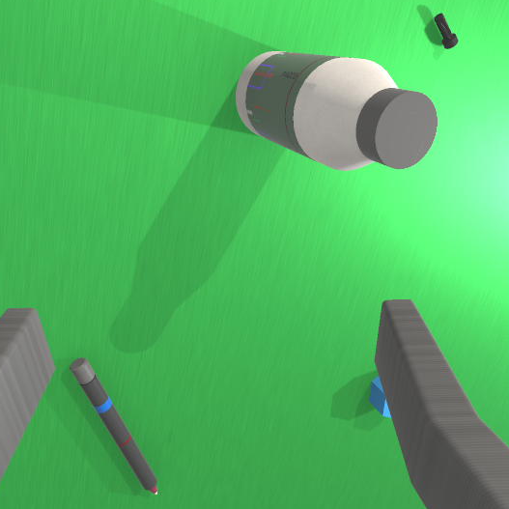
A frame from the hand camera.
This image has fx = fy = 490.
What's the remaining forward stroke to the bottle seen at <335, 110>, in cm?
12.8
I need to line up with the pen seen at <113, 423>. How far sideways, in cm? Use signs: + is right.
-8.5
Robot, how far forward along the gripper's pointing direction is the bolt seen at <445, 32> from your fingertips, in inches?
10.5
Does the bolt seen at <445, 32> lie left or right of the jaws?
right
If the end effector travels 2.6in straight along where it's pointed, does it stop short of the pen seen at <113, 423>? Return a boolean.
true
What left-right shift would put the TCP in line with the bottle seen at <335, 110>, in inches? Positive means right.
1.7
